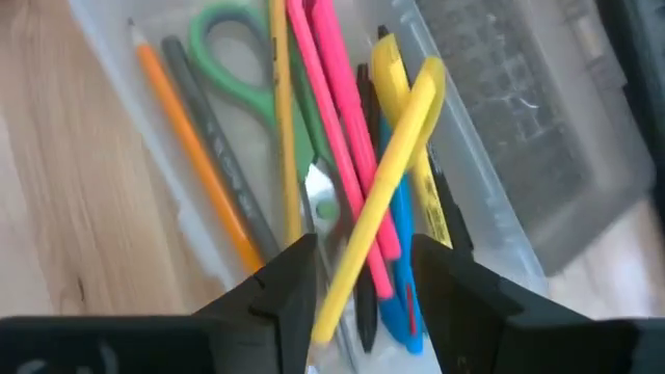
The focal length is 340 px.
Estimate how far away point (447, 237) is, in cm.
17.5
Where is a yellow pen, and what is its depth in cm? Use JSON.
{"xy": [292, 214], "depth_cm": 14.7}
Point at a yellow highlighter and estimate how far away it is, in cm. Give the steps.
Location: (414, 128)
Edges: (323, 343), (442, 61)
Size in pixels = sqrt((442 - 323)**2 + (343 - 61)**2) = 306 px
Actual size ~ 13.7 cm
Distance = focal length * actual size / size in pixels = 340 * 13.7 / 306 = 15.2 cm
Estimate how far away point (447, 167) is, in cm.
17.9
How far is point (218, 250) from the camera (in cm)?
12.3
